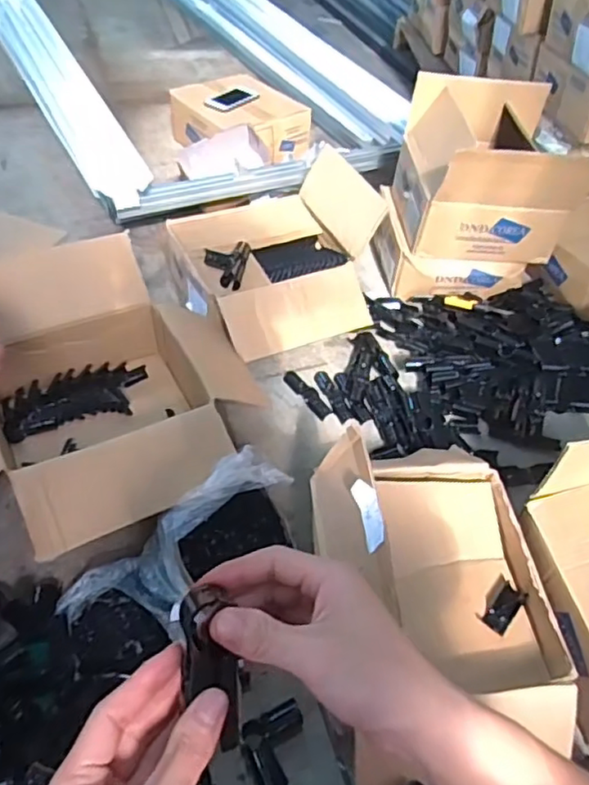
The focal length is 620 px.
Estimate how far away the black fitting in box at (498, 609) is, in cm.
85.2
